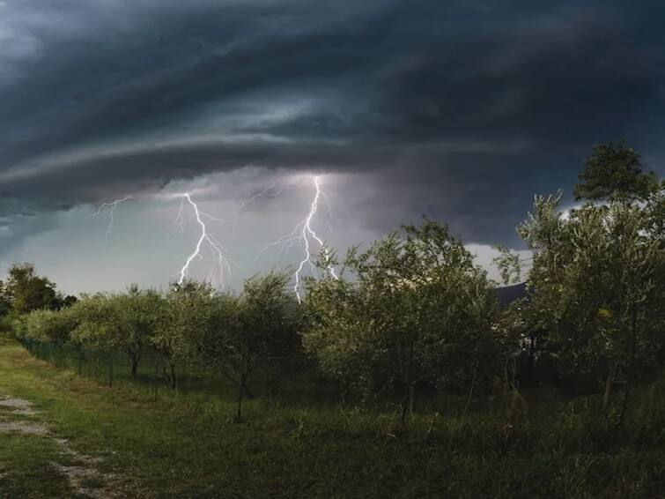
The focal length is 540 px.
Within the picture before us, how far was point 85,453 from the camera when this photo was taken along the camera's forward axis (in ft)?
62.1

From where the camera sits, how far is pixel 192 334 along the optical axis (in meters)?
28.8

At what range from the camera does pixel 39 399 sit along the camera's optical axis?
33.2 metres

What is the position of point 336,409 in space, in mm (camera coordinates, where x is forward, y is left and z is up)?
(27812, -226, -8215)

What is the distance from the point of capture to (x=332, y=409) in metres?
29.2

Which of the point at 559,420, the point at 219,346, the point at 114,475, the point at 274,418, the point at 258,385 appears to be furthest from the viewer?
the point at 258,385

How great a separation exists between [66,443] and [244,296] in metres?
10.4

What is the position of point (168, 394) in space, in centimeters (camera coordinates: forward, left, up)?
(3269, 989, -875)

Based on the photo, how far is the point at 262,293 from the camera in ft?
90.6

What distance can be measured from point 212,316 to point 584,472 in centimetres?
1846

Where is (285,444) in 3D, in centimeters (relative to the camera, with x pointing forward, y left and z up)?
(1906, 164, -687)

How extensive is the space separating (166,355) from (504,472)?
100 feet

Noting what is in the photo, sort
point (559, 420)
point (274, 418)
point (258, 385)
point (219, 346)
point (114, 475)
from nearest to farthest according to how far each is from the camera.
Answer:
point (114, 475) < point (559, 420) < point (274, 418) < point (219, 346) < point (258, 385)

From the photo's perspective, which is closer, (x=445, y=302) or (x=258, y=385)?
(x=445, y=302)

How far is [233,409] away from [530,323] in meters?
14.5

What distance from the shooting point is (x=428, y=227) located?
42.4m

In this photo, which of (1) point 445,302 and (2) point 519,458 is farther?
(1) point 445,302

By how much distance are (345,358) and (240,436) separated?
680 cm

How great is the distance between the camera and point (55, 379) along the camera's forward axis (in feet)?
150

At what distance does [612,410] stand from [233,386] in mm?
25623

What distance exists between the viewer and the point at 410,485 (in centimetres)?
1459

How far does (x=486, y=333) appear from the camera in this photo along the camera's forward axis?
24312 mm

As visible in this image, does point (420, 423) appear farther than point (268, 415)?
No
